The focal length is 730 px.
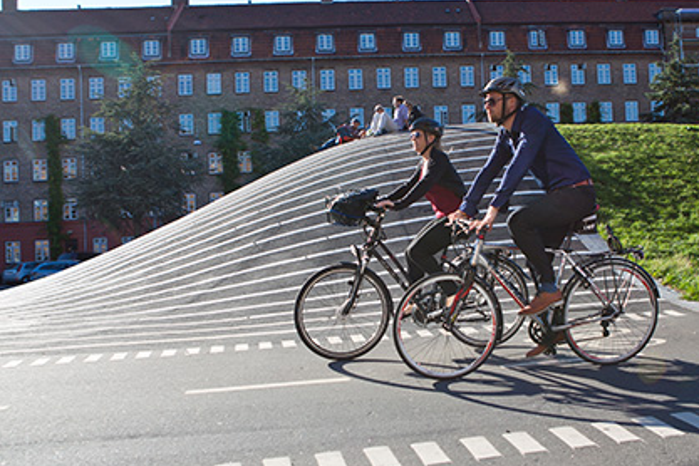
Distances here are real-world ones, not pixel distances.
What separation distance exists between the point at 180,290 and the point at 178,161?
3106 centimetres

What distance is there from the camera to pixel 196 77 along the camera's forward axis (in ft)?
199

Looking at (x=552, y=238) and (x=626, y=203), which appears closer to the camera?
(x=552, y=238)

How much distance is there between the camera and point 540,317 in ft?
18.6

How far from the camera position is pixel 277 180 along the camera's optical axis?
19.3 m

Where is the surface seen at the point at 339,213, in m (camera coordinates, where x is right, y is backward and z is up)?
(-0.09, -6.60, 0.17)

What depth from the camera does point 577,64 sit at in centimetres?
6132

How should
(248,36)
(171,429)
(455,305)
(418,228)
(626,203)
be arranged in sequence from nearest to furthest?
(171,429) < (455,305) < (418,228) < (626,203) < (248,36)

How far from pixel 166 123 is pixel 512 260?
148 feet

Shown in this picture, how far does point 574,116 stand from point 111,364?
58422 mm

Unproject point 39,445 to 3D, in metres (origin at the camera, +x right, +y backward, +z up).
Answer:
(-1.77, -4.37, -1.22)

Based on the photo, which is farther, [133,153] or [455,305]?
[133,153]

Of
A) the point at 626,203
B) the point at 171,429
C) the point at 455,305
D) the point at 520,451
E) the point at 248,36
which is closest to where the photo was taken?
the point at 520,451

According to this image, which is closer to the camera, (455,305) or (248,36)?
(455,305)

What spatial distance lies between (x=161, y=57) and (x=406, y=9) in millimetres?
21112

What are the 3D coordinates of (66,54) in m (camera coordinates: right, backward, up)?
(-22.81, -61.12, 14.46)

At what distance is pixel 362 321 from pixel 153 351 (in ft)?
8.31

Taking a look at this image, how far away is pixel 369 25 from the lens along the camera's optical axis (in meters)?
61.3

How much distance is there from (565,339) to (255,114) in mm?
55202

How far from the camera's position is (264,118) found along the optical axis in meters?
59.2

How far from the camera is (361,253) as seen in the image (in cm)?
648

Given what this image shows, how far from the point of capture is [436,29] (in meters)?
61.2

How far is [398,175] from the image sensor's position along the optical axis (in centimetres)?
1573
